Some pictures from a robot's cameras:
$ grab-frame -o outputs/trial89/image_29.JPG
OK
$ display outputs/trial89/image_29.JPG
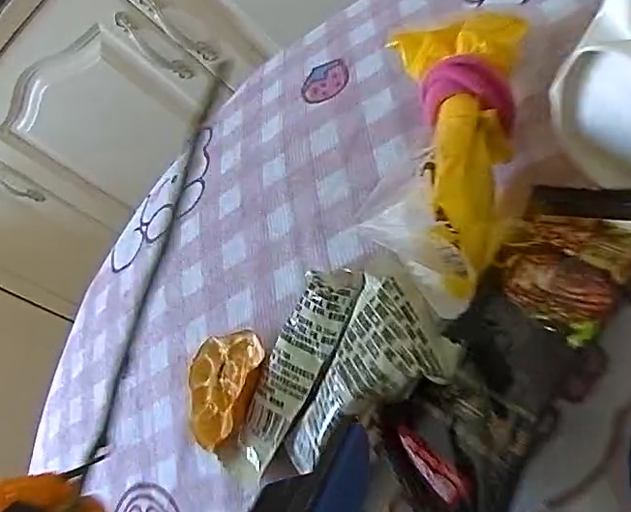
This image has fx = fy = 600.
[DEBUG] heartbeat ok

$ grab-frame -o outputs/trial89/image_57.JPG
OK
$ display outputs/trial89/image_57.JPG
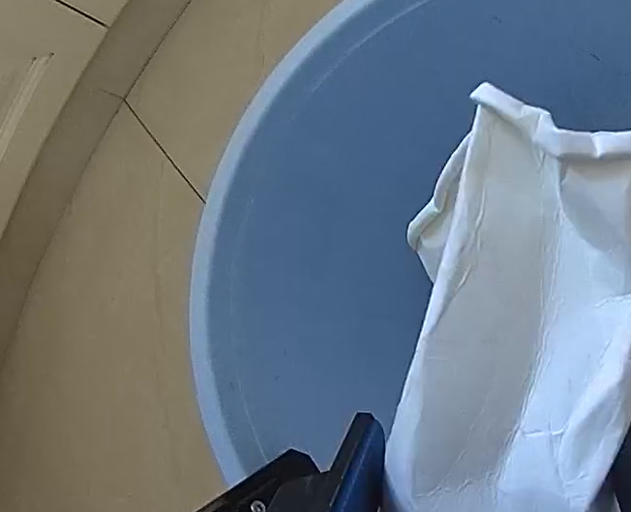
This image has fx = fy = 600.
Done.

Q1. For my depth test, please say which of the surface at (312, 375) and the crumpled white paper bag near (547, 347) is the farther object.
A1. The surface at (312, 375)

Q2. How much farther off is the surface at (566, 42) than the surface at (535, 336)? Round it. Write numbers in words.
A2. Fifteen centimetres

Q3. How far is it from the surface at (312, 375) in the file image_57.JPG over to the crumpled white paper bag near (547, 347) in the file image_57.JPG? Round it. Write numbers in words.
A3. Seventeen centimetres

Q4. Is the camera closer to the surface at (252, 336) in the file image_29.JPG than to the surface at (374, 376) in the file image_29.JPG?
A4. No

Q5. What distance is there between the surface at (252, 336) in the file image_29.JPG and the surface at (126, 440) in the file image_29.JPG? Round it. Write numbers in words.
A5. Nine centimetres

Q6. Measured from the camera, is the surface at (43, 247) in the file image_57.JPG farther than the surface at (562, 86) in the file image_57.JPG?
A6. Yes

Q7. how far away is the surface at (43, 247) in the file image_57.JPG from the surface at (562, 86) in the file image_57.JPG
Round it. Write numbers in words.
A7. Seventy-four centimetres

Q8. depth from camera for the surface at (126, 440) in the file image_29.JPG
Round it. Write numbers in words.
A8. Twenty-three centimetres

